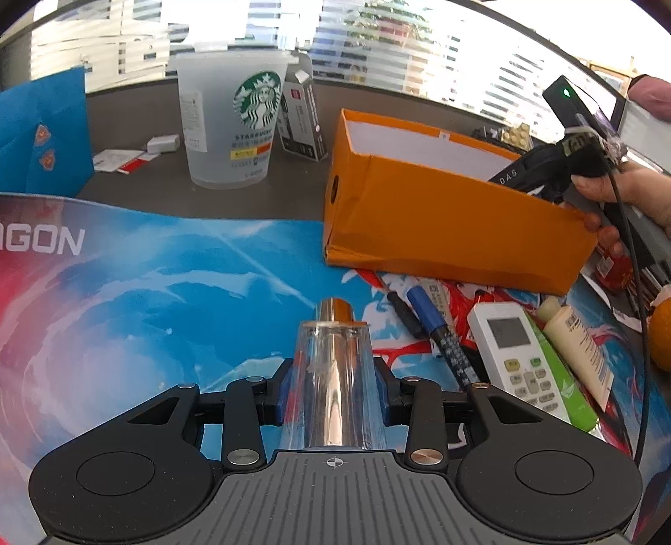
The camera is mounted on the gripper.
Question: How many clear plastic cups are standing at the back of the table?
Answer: There is one clear plastic cup.

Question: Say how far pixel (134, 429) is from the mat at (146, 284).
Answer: 19.7 cm

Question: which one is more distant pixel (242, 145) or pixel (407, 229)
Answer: Pixel (242, 145)

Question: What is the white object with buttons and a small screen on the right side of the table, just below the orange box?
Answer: It looks like a remote control.

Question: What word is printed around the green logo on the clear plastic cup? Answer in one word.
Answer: Starbucks

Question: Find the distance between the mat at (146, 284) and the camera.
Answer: 22.3 cm

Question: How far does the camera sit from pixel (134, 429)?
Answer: 6.1 cm

